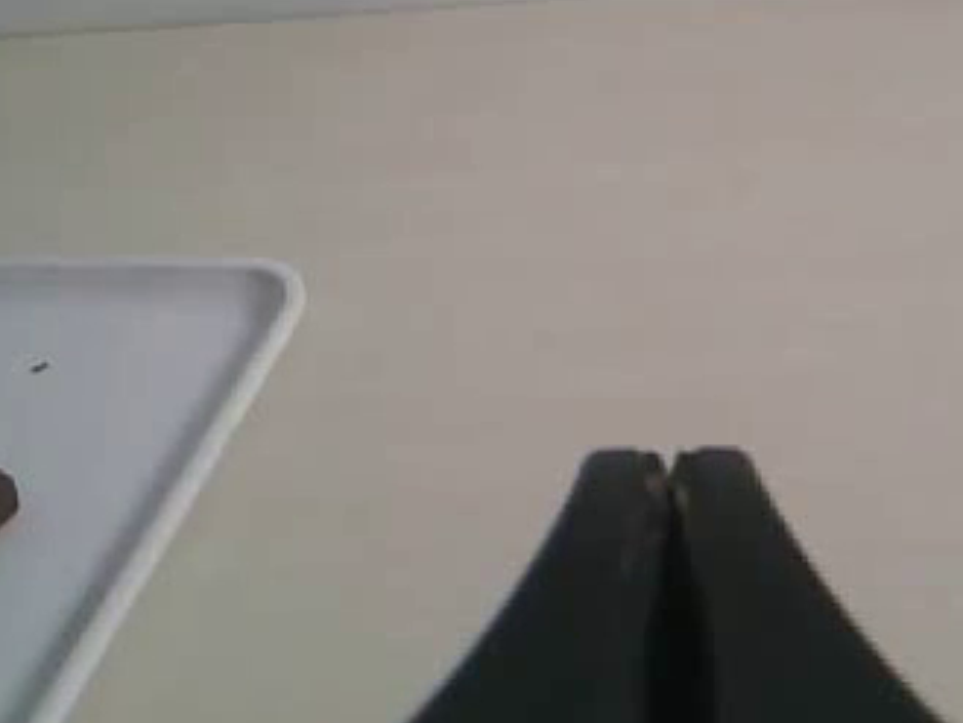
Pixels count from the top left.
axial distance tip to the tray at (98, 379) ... 0.312 metres
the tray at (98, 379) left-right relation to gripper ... left
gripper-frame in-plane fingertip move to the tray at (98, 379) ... left by 0.177 metres, down by 0.159 metres
